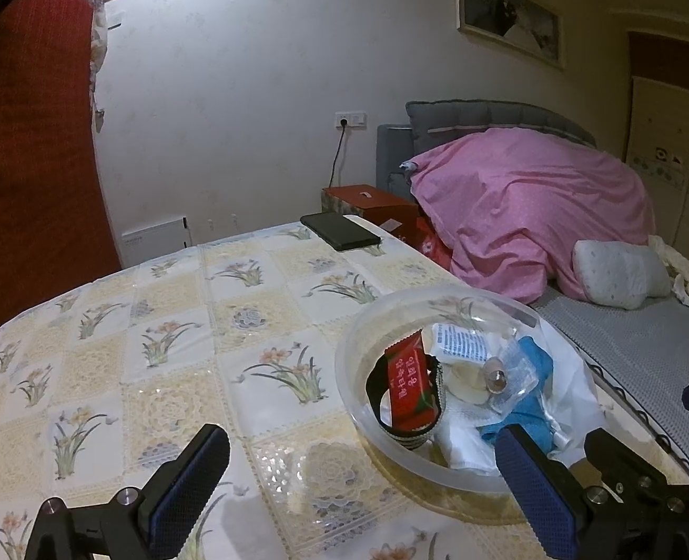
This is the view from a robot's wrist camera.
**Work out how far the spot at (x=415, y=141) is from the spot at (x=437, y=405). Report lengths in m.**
1.710 m

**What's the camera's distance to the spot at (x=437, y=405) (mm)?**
179 mm

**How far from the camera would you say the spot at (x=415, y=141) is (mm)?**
1635 mm

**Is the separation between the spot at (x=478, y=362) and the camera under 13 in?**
yes

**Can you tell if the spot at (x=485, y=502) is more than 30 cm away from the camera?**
no

